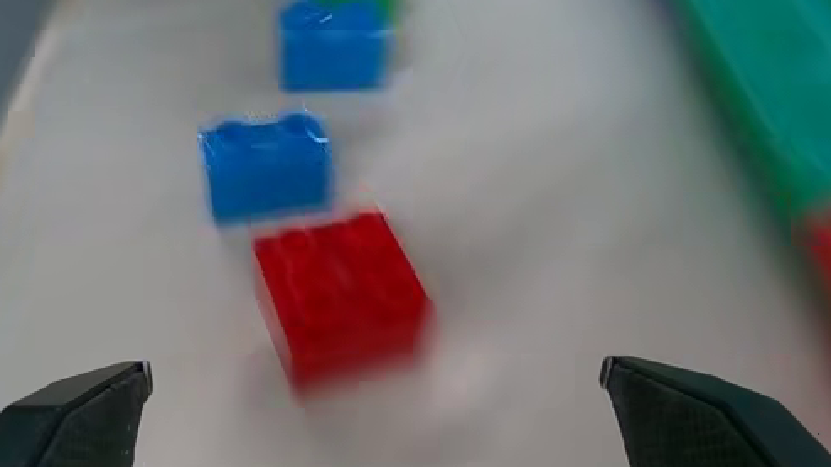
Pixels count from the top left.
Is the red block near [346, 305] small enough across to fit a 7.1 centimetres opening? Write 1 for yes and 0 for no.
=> 1
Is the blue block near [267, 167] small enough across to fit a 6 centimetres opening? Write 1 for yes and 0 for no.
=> 1
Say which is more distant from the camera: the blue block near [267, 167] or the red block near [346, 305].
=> blue block
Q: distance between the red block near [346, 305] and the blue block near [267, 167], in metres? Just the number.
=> 0.047
